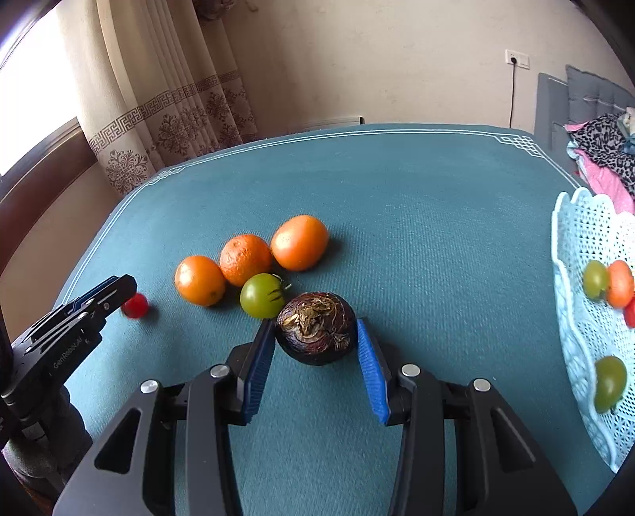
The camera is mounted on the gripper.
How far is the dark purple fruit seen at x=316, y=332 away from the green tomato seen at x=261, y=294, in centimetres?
5.2
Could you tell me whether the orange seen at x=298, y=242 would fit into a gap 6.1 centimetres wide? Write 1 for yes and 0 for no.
1
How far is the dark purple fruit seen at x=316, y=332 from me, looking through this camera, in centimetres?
10.7
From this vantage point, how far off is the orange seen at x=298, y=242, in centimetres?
15.9
